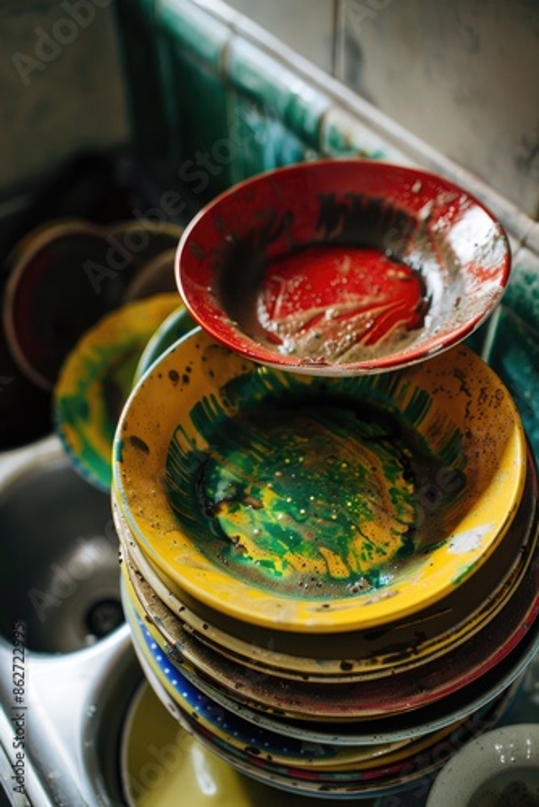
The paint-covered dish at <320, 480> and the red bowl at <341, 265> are 5.7 inches apart.
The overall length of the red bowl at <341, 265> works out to 7.9 inches.
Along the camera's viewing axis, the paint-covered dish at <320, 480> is 27.8 inches out.
